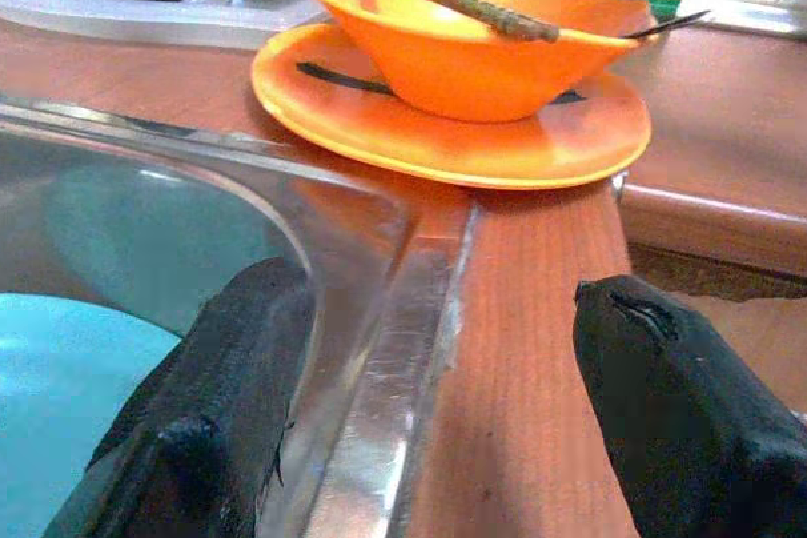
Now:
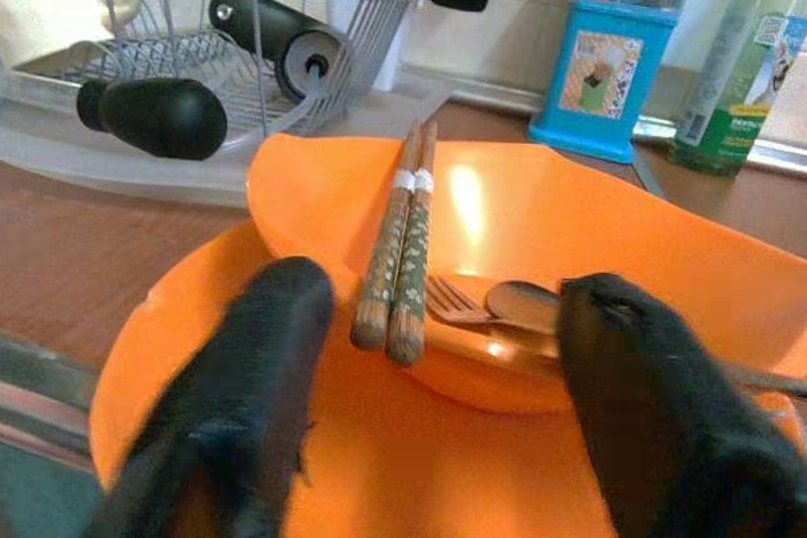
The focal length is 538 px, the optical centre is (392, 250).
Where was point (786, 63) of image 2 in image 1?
out of view
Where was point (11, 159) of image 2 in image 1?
[19, 8]
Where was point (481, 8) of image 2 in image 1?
out of view
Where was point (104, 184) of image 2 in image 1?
[96, 26]
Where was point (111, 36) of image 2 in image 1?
out of view
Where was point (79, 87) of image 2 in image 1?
out of view
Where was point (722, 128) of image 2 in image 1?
out of view
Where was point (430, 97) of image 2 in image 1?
out of view
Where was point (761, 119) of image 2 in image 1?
out of view
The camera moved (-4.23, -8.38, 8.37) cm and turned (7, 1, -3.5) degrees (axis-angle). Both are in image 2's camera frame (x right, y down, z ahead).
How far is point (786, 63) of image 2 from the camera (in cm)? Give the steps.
Match in image 1: out of view, so can't triangulate
Depth by eye ≈ 50.9 cm
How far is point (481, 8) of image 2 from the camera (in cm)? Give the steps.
Match in image 1: out of view, so can't triangulate
Depth by eye ≈ 65.1 cm
